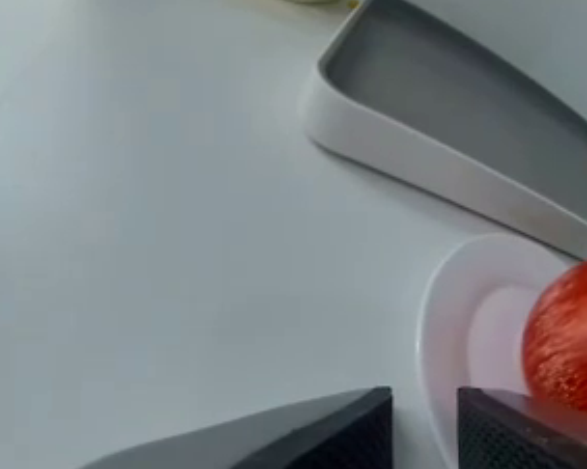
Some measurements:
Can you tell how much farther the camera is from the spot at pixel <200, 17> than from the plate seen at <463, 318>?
3.7 inches
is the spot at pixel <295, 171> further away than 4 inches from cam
Yes
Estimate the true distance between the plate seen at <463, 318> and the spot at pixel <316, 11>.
12.1 inches
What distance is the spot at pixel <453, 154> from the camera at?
5.5 inches
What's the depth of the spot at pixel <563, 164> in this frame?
8.6 inches
